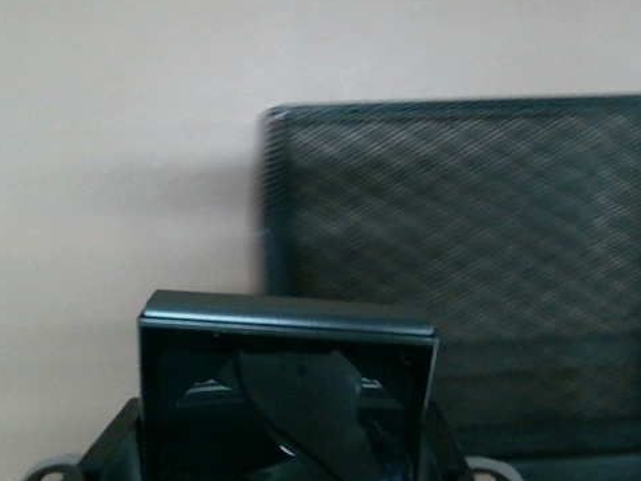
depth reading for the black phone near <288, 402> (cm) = 13.5
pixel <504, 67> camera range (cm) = 31.7
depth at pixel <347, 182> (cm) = 32.3
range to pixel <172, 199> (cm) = 32.3
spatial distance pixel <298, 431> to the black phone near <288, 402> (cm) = 0.9
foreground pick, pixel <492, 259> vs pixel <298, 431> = pixel <298, 431>
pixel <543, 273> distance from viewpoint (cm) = 33.7
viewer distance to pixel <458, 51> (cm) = 31.4
